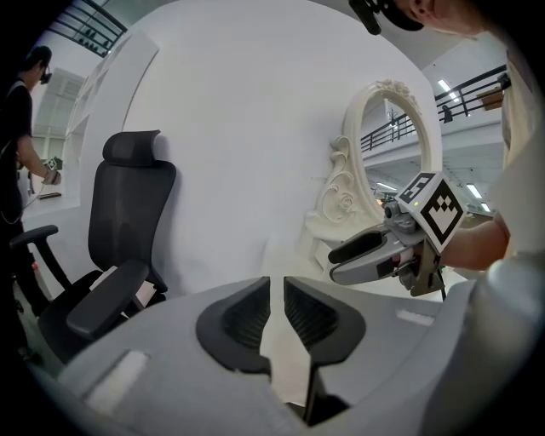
For the point at (188,145) and the point at (341,272), whose distance to the camera is larger?
Answer: the point at (188,145)
So is the point at (264,249) further from the camera than 940 mm, would you say?
Answer: no
What's the depth of the point at (162,197) in this frame, in millimeters?
Answer: 405 mm
Tell me whether the point at (344,277) is closer to the camera than the point at (316,202).
Answer: yes
Give me the depth of the point at (272,208). Give it in millimeters.
Answer: 483 mm
How far apart are the point at (264,249) and the point at (316,202) in real space, point to point, in millimeters?
Answer: 279 mm
